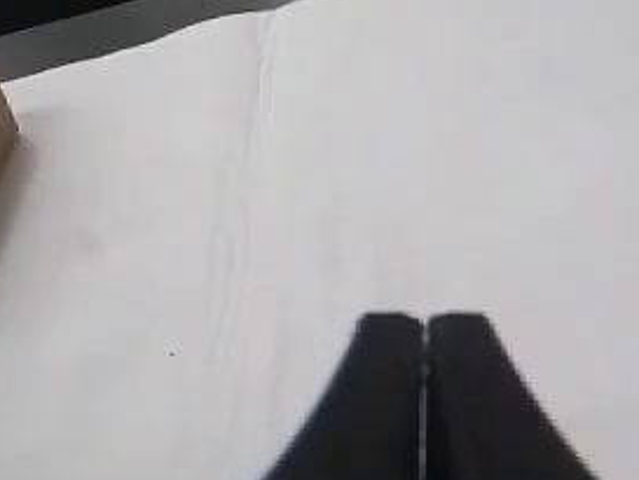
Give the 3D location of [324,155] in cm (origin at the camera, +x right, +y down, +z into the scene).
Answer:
(0.2, -3.1, 43.1)

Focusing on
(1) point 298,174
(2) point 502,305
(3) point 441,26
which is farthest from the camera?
(3) point 441,26

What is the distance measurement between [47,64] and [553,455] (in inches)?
20.43

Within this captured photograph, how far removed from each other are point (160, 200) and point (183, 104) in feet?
0.218

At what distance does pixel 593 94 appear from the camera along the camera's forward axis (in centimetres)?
40.9

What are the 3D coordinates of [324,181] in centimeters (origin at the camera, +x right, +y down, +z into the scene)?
(0.2, -2.1, 41.8)

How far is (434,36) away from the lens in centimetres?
47.5

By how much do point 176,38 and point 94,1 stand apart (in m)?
1.322

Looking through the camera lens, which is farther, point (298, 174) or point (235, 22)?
point (235, 22)

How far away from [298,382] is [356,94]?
0.151 meters

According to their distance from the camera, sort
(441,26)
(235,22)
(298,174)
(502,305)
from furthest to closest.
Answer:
(235,22) > (441,26) > (298,174) > (502,305)

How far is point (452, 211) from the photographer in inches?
15.07

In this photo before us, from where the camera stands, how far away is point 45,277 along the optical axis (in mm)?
426

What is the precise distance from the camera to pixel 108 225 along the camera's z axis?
43.9cm

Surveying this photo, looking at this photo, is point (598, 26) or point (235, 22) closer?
point (598, 26)

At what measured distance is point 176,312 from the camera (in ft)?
1.270

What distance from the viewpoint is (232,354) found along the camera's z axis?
364mm

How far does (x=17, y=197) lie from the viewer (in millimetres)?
472

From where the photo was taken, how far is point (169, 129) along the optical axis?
478mm

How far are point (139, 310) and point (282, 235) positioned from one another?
0.052 metres

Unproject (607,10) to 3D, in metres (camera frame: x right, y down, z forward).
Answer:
(0.116, -0.092, 0.449)

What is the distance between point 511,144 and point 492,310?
0.266 feet
